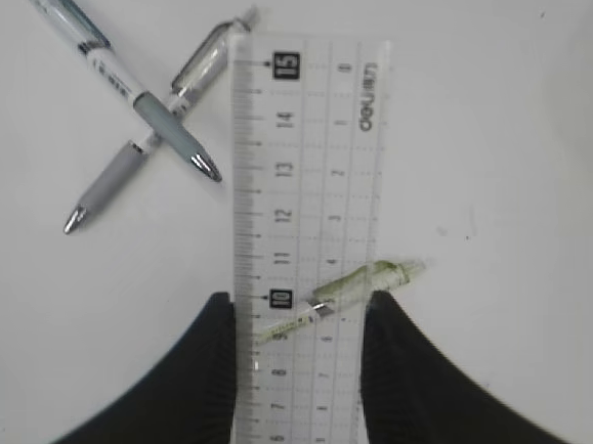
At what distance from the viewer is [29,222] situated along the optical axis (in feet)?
0.857

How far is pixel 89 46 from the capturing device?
9.78 inches

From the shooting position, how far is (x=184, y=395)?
0.255ft

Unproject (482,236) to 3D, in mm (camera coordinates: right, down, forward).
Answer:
(102, 8, 276)

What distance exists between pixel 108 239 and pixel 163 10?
0.408 feet

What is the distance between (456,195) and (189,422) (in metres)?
0.231

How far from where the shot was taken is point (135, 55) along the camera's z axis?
0.866ft

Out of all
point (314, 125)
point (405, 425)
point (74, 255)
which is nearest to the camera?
point (405, 425)

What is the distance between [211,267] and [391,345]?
0.186 m

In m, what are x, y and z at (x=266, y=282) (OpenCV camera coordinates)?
(-0.007, 0.014, 0.112)

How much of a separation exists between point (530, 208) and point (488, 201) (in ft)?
0.078

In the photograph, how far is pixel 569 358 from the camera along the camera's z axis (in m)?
0.276

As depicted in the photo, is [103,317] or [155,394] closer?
[155,394]

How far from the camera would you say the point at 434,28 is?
275 millimetres

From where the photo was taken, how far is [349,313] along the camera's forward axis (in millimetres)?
114

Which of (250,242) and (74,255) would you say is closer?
(250,242)

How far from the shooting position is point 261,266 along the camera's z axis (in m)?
0.111

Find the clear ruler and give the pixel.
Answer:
(306, 178)
